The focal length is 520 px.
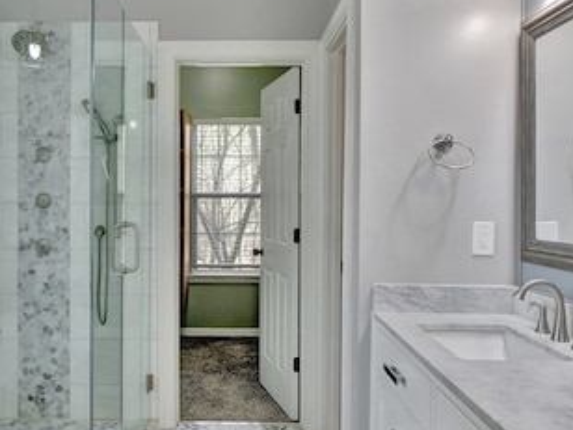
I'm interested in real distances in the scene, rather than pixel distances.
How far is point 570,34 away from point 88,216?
6.02 feet

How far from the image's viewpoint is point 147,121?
104 inches

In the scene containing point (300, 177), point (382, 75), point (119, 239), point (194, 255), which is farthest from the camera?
point (194, 255)

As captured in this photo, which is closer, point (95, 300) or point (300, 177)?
point (95, 300)

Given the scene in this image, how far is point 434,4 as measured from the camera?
2006mm

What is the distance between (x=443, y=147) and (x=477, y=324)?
0.63m

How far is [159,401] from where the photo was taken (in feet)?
9.14

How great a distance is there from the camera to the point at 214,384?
3.53 metres

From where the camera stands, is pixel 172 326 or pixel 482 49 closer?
pixel 482 49

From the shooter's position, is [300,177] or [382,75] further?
[300,177]

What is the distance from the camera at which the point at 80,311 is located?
2.16 metres

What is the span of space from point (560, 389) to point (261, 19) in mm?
2153

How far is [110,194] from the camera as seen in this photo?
224cm

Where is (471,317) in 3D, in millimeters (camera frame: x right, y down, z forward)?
(623, 352, 1970)

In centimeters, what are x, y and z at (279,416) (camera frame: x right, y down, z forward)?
(-7, 115, 308)

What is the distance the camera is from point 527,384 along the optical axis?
1.32 meters

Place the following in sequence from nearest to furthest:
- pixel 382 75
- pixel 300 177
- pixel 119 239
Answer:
pixel 382 75 < pixel 119 239 < pixel 300 177

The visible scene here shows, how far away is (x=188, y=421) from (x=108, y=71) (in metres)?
1.95

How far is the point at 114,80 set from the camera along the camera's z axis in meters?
2.25

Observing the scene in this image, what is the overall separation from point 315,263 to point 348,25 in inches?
48.4

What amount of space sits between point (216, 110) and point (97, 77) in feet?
8.27

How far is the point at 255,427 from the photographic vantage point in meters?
2.91

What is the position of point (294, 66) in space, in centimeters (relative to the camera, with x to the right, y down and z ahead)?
(2, -82, 286)
